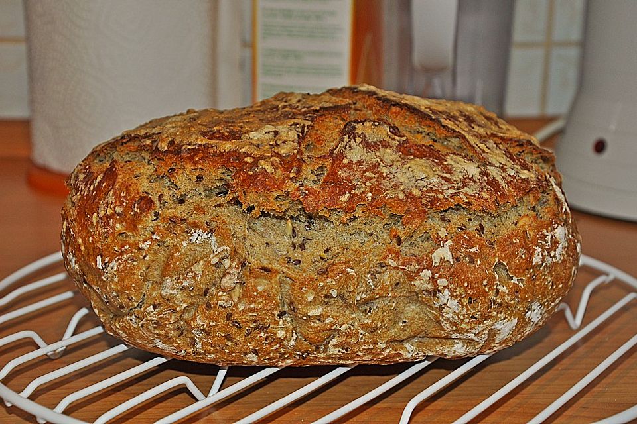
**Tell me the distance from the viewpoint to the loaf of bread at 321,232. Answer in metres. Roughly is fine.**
about 0.58 metres

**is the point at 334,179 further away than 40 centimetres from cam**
yes

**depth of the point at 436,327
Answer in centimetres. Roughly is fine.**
about 58 centimetres

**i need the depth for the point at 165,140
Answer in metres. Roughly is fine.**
about 0.59 metres

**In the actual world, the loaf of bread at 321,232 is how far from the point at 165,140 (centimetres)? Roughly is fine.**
about 9 centimetres

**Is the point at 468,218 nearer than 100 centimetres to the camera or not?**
yes

